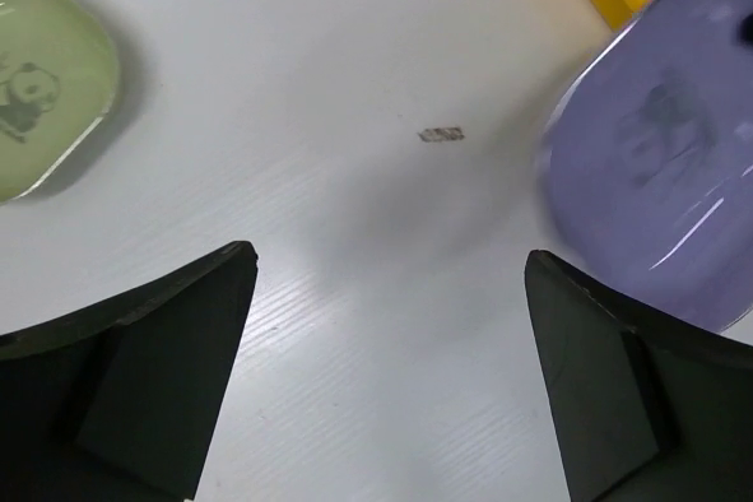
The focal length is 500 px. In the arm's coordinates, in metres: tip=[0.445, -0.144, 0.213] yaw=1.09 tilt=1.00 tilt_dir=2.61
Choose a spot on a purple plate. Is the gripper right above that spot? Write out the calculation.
Purple plate: pixel (678, 180)
Going straight down, the gripper lands at: (374, 258)
Gap right in the picture ~ 0.133 m
Gap up in the picture ~ 0.035 m
Picture right, in the arm's axes = (cos(yaw), sin(yaw)) = (cos(1.09), sin(1.09)) = (0.462, 0.887)
Picture up, in the arm's axes = (-sin(yaw), cos(yaw)) = (-0.887, 0.462)
Move = gap right * picture right + gap up * picture up = 0.133 * (0.462, 0.887) + 0.035 * (-0.887, 0.462) = (0.030, 0.134) m
Goal = tip + move = (0.445, -0.144) + (0.030, 0.134) = (0.475, -0.010) m
Distance to move = sqrt(0.030**2 + 0.134**2) = 0.137 m
Lined up (within 0.02 m)? 0.137 >= 0.02, so no
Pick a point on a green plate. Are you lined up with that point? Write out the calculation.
Green plate: pixel (57, 55)
Going straight down, the gripper lands at: (374, 258)
Gap right in the picture ~ -0.217 m
Gap up in the picture ~ 0.132 m
Picture right, in the arm's axes = (cos(yaw), sin(yaw)) = (cos(1.09), sin(1.09)) = (0.462, 0.887)
Picture up, in the arm's axes = (-sin(yaw), cos(yaw)) = (-0.887, 0.462)
Move = gap right * picture right + gap up * picture up = -0.217 * (0.462, 0.887) + 0.132 * (-0.887, 0.462) = (-0.217, -0.131) m
Goal = tip + move = (0.445, -0.144) + (-0.217, -0.131) = (0.228, -0.275) m
Distance to move = sqrt((-0.217)**2 + (-0.131)**2) = 0.253 m
Lined up (within 0.02 m)? 0.253 >= 0.02, so no
